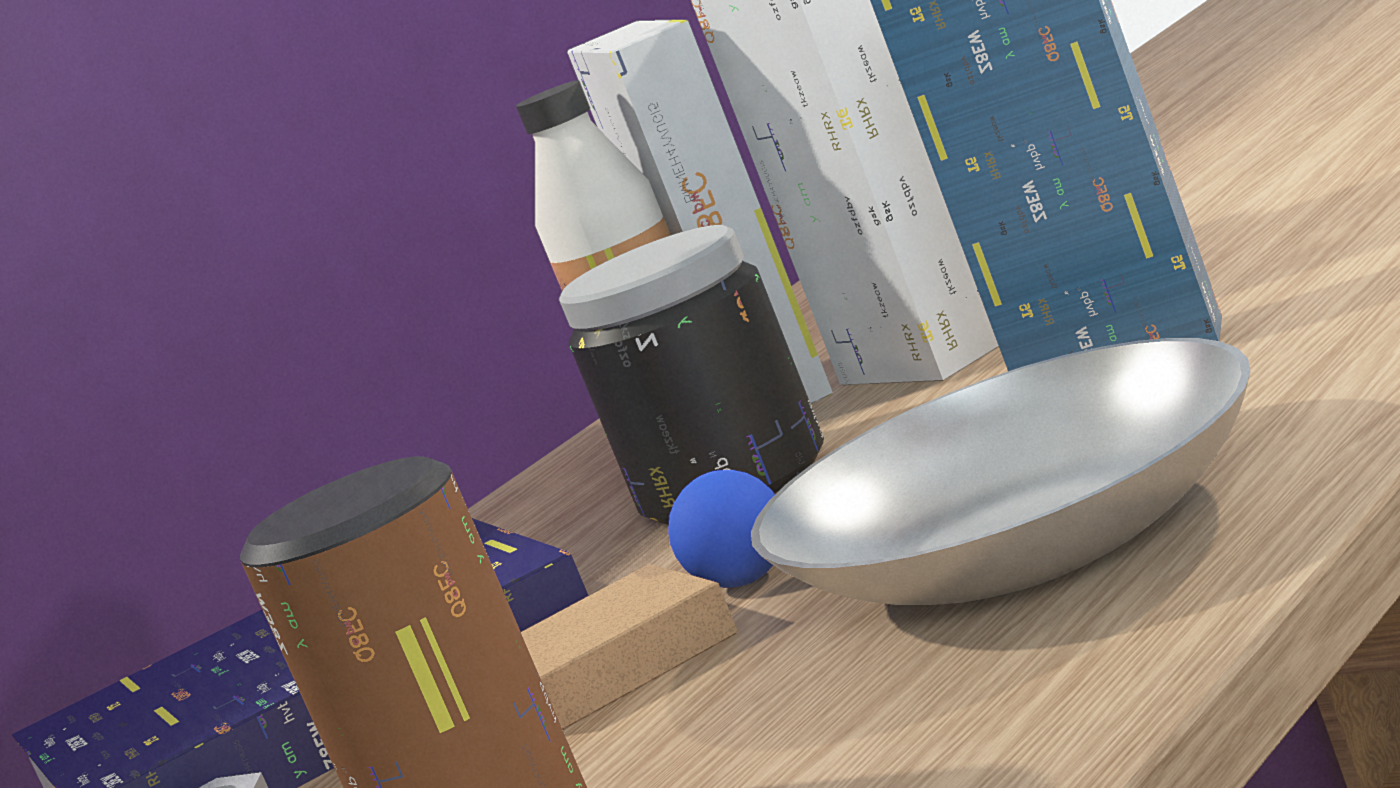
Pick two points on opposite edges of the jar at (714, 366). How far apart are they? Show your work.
Physical size ≈ 8.1 cm
Opposite edges: (597, 412), (784, 339)
Size in pixels = √((784 − 597)² + (412 − 339)²) = 201 px
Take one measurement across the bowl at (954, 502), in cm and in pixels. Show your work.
Physical size ≈ 15.6 cm
Opposite edges: (780, 568), (1244, 394)
Size in pixels = √((1244 − 780)² + (568 − 394)²) = 496 px
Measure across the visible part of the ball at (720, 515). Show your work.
Physical size ≈ 4.1 cm
Opposite edges: (719, 585), (722, 470)
Size in pixels = √((722 − 719)² + (585 − 470)²) = 115 px
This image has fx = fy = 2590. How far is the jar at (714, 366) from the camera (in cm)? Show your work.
Depth = focal length × physical size ÷ size in pixels = 2590 × 8.1 ÷ 201 = 104.4 cm
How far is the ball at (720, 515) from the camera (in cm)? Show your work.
Depth = focal length × physical size ÷ size in pixels = 2590 × 4.1 ÷ 115 = 92.3 cm
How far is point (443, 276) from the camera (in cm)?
157.1
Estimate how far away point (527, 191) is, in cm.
163.4
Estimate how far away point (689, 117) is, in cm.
112.3
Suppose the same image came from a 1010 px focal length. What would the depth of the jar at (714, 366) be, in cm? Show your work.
Depth = focal length × physical size ÷ size in pixels = 1010 × 8.1 ÷ 201 = 40.7 cm
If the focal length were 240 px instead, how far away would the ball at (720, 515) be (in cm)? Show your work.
Depth = focal length × physical size ÷ size in pixels = 240 × 4.1 ÷ 115 = 8.6 cm
